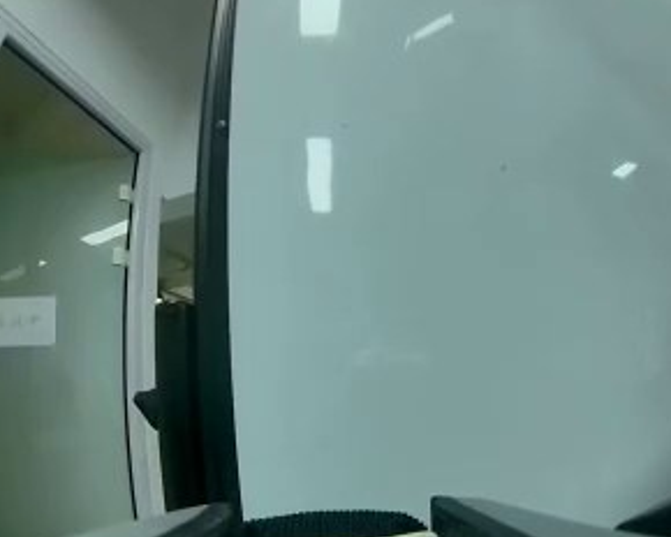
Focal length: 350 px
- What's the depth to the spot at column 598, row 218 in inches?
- about 7.4 inches
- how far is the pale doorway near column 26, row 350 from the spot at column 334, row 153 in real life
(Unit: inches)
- about 51.5 inches
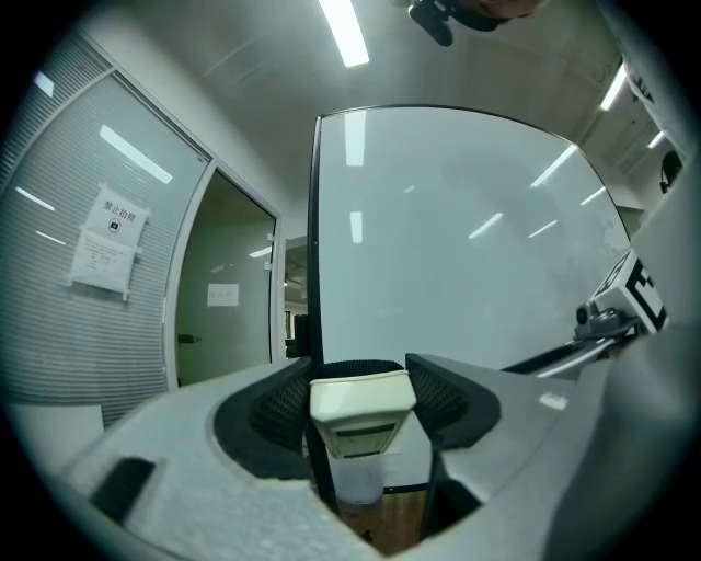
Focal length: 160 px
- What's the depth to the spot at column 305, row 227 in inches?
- about 69.5 inches
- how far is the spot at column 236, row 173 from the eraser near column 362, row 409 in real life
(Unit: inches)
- about 67.6 inches
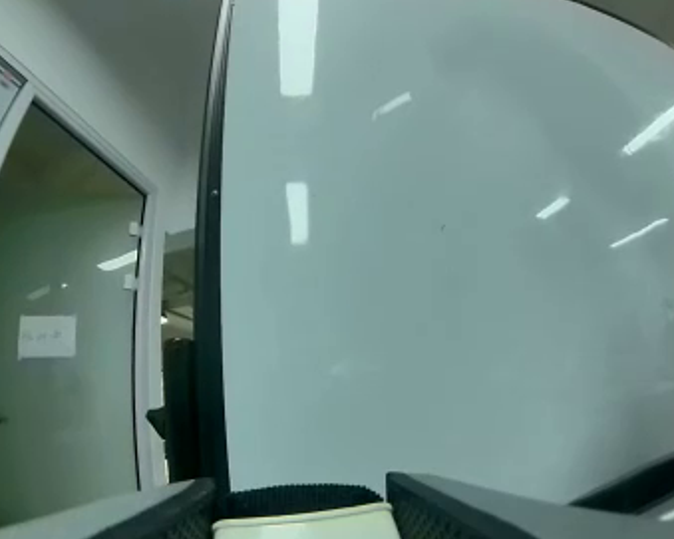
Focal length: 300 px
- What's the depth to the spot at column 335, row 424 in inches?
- about 6.7 inches
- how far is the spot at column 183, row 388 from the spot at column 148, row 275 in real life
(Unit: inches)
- about 60.3 inches
